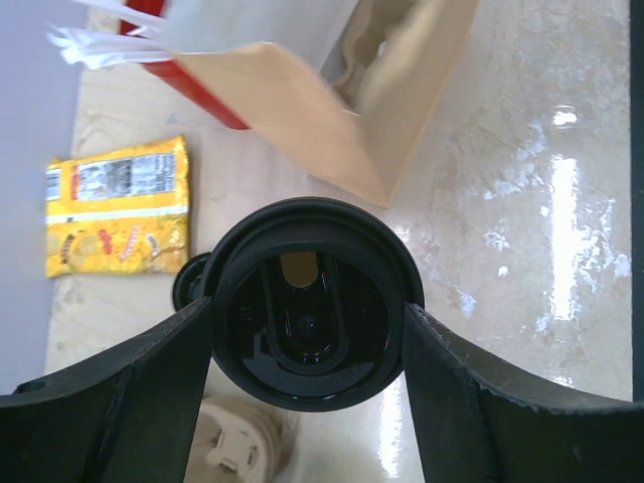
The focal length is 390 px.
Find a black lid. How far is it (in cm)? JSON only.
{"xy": [311, 303], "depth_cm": 14.5}
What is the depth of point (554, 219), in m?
0.375
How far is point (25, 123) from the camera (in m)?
0.519
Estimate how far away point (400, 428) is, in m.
0.398
